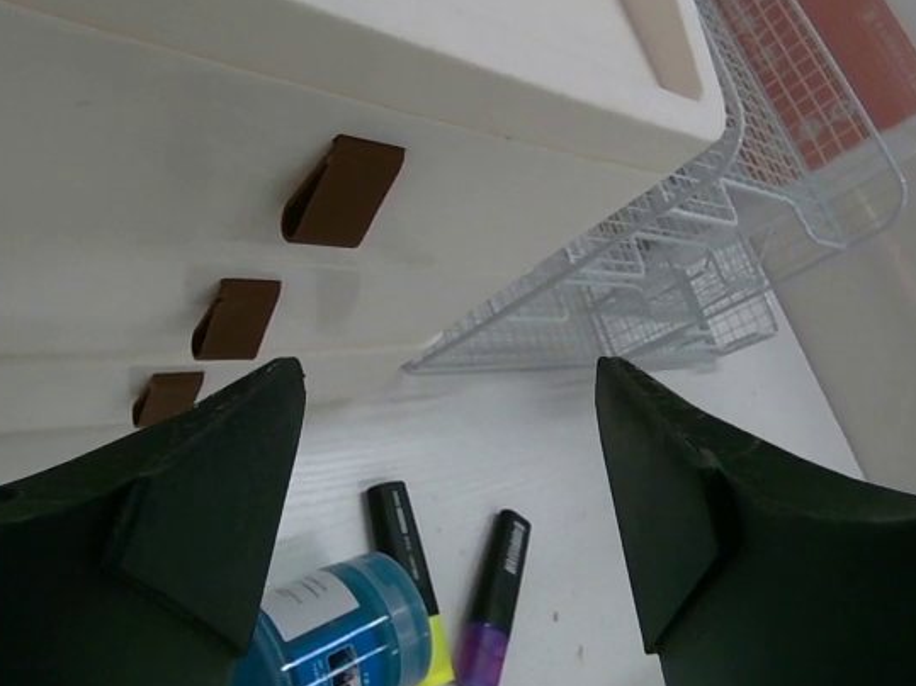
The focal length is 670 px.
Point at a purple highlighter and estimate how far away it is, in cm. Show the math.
Position in the image: (483, 649)
Endpoints: (473, 598), (513, 608)
Size in pixels = √((513 − 473)² + (608 − 598)²) = 41 px
True size ≈ 2.4 cm
Depth = focal length × true size / size in pixels = 670 × 2.4 / 41 = 39.2 cm
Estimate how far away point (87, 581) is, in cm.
6.7
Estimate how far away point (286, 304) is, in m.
0.239
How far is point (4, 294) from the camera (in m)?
0.181
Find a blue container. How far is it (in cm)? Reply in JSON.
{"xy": [342, 632], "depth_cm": 26.6}
